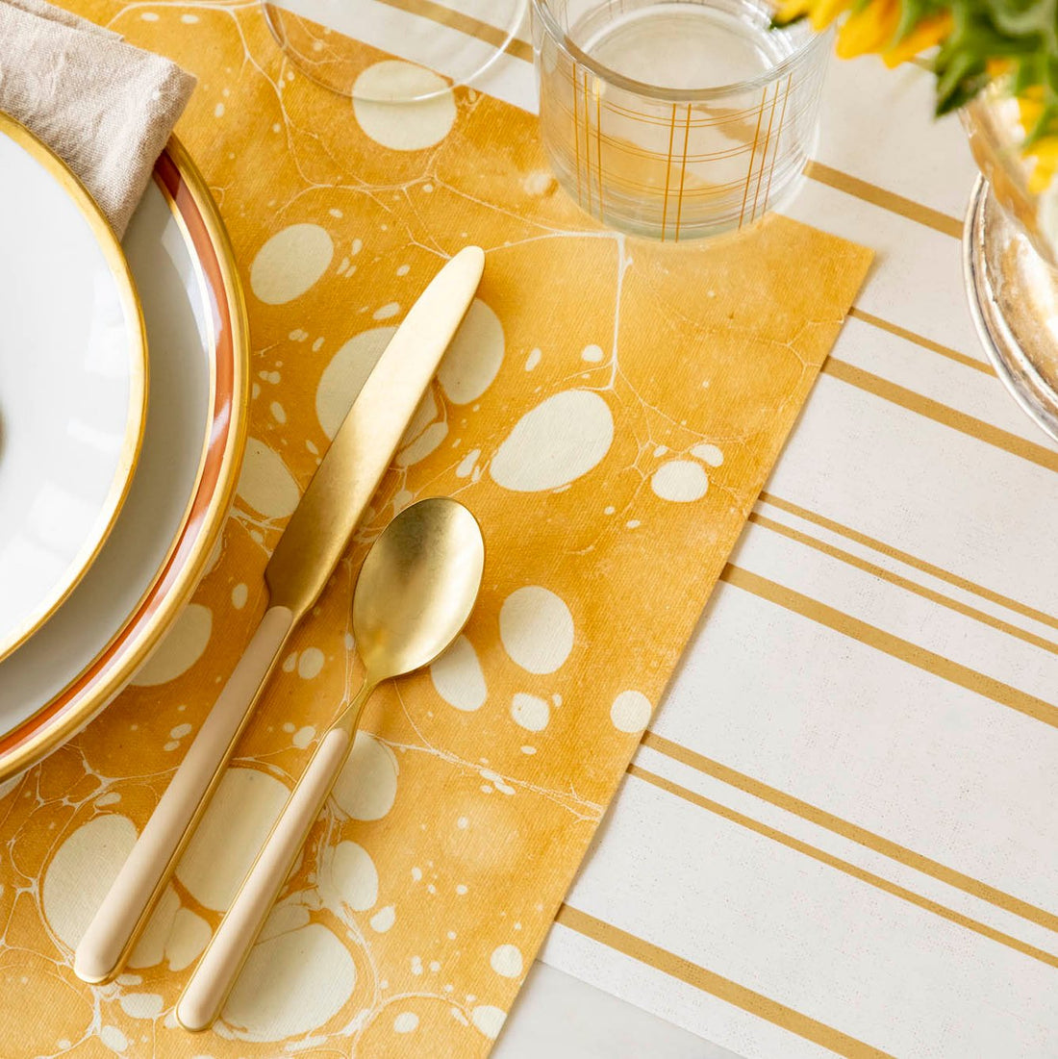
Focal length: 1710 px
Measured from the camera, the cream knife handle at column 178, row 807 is 18.4 inches away.
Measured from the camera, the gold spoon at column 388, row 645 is 19.1 inches away.
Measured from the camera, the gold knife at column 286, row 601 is 19.2 inches away.
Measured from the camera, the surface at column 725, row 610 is 19.4 inches away.
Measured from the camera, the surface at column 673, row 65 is 20.5 inches away.
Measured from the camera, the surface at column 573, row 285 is 20.4 inches away.
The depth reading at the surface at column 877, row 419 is 19.8 inches.
